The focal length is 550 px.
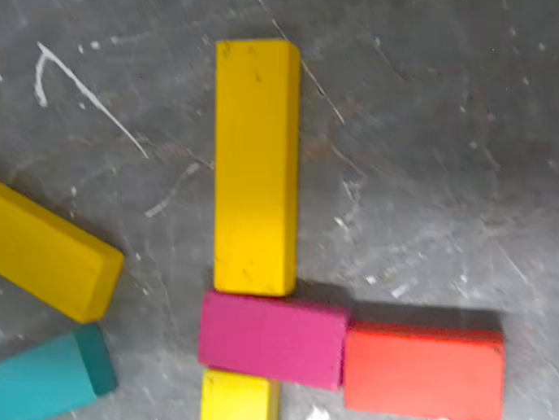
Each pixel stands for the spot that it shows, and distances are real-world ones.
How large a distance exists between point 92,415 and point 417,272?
0.163m

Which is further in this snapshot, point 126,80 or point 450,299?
point 126,80

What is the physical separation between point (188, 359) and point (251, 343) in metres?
0.042

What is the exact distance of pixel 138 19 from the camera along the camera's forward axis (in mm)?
256

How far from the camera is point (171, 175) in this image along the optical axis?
0.251 m

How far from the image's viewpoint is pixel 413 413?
0.635 feet

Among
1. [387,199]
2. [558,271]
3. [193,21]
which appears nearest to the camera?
[558,271]

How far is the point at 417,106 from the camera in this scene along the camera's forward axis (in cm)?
20.8

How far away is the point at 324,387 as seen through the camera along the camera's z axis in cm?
20.7

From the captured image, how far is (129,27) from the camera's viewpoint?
0.258 meters

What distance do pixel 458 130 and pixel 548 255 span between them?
5.6cm

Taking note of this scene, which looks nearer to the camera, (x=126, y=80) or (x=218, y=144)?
(x=218, y=144)

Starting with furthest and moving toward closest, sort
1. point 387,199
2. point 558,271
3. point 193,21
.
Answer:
1. point 193,21
2. point 387,199
3. point 558,271

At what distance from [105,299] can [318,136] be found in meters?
0.116

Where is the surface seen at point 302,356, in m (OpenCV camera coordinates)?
(0.010, 0.053, 0.211)

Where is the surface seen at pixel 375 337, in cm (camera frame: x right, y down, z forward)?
(3.7, 4.5, 19.9)

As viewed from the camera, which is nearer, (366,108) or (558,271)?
(558,271)

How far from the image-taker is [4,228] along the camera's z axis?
0.879 feet

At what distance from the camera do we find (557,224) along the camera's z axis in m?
0.186

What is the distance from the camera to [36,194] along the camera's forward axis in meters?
0.279

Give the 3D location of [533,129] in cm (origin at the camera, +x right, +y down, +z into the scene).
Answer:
(9.5, -2.8, 19.0)

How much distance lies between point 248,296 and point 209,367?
3.2 centimetres

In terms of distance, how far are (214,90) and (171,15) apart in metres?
0.035
